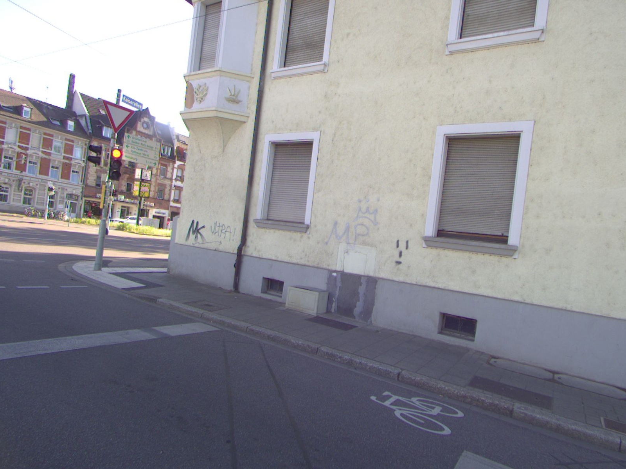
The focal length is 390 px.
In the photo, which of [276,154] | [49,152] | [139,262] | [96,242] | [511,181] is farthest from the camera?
[49,152]

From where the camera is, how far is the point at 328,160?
8015 mm

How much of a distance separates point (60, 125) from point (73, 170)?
233 inches

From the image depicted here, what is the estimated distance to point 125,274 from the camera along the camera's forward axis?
1015 cm

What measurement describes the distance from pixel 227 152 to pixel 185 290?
3367 mm

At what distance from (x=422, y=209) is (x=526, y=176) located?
1.73m

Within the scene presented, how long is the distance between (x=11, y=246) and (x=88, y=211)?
49467 millimetres

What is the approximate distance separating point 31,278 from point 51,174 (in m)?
59.6

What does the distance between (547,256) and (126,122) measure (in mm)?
10341

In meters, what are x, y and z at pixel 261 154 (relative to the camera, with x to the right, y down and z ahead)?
(-1.18, -1.79, 9.05)

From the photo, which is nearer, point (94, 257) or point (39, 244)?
point (94, 257)

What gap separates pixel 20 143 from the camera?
5009 cm

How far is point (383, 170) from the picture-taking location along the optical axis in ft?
23.9

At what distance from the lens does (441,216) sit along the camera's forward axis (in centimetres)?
679

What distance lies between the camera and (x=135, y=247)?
20.4m

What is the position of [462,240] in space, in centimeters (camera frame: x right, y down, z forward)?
(258, 10, 654)

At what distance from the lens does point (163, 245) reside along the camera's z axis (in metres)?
24.5

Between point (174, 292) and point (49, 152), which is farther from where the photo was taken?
point (49, 152)

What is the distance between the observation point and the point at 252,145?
9216 millimetres

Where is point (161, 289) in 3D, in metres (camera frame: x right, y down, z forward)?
(-3.34, 1.18, 8.67)

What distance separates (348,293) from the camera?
744 cm

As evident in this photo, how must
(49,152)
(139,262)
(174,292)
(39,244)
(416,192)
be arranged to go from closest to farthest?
(416,192) → (174,292) → (139,262) → (39,244) → (49,152)

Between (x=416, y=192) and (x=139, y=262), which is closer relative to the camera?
(x=416, y=192)
